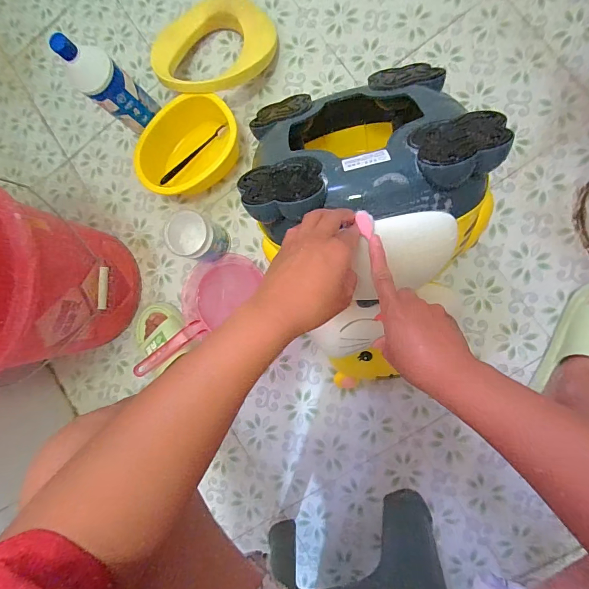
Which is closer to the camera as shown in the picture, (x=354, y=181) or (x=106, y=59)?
(x=354, y=181)

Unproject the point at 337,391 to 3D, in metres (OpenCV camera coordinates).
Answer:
(0.084, 0.190, 0.693)

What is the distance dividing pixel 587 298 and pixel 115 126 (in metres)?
0.989

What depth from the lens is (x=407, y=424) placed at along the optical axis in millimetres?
673

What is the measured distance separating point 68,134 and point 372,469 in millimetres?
962

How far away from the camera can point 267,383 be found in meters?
0.707

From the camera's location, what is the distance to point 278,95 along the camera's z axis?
28.76 inches

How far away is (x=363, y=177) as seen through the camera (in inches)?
14.82

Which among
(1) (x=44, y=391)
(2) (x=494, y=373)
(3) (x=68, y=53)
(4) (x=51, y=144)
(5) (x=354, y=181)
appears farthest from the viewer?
(4) (x=51, y=144)

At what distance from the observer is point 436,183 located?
1.183 ft

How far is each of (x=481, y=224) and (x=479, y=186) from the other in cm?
7.8

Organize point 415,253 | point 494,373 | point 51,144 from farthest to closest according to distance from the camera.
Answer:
point 51,144 → point 415,253 → point 494,373

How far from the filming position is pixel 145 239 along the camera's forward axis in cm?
76.3

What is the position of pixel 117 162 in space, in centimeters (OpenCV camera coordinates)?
(-39.8, -29.7, 79.2)

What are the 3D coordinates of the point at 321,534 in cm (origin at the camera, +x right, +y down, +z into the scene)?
(5.4, 47.2, 70.0)

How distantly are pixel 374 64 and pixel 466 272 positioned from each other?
0.449m

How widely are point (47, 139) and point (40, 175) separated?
0.302 ft

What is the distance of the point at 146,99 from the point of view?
664mm

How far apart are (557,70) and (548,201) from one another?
9.66 inches

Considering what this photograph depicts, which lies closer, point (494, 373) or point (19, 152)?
point (494, 373)

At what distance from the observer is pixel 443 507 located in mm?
657

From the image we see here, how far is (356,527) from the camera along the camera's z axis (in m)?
0.687
